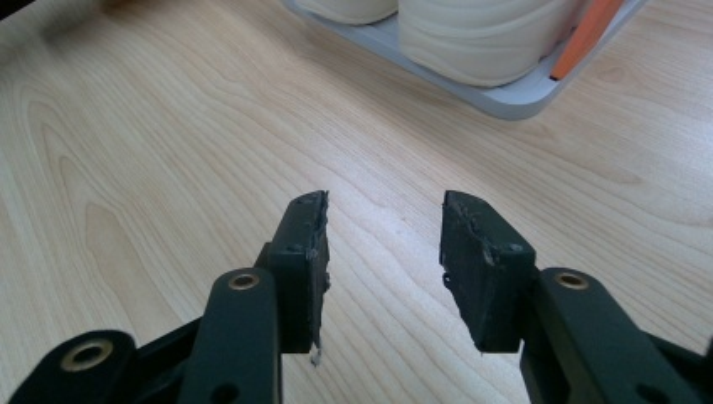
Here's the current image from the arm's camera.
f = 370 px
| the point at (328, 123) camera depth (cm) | 24 |
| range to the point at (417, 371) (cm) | 16 |
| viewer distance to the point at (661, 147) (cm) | 19 |
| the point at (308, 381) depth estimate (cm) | 16 |
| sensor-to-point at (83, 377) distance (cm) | 5 |
